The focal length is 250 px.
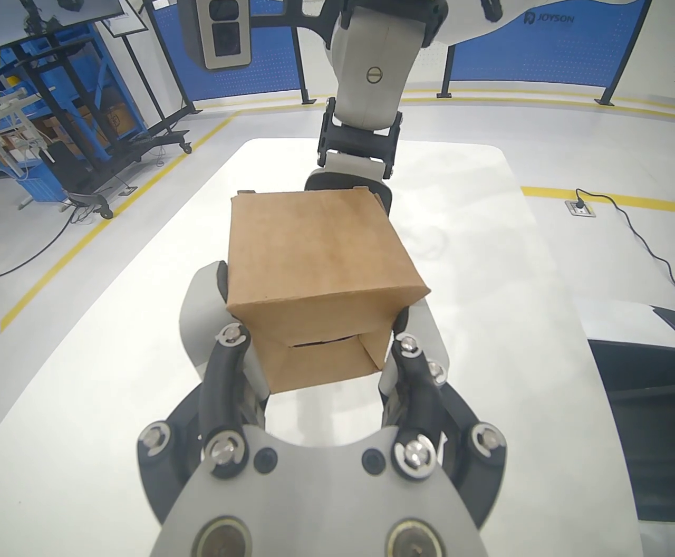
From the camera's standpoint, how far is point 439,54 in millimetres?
2209

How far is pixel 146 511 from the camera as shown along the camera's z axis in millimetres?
182

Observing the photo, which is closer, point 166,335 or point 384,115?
point 384,115

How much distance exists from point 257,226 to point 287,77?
10.996ft

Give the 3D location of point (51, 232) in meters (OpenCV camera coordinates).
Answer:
(-1.979, -0.368, 1.707)

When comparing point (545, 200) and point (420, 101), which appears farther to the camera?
point (420, 101)

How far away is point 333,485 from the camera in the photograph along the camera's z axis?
5.3cm

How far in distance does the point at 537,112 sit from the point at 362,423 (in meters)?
3.003

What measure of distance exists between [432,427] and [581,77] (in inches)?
141.64

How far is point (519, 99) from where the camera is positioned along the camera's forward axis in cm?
222.3

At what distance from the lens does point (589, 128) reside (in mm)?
1752

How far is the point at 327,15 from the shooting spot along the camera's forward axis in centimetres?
16.6

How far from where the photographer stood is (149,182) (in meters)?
1.989

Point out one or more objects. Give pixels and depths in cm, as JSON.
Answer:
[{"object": "carton", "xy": [316, 255], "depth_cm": 10.9}]

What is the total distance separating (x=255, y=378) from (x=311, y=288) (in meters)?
0.039

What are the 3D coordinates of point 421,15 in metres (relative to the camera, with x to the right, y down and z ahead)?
(0.048, -0.130, 0.112)

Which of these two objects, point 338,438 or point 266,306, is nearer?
point 266,306

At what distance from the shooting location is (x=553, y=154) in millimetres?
1577
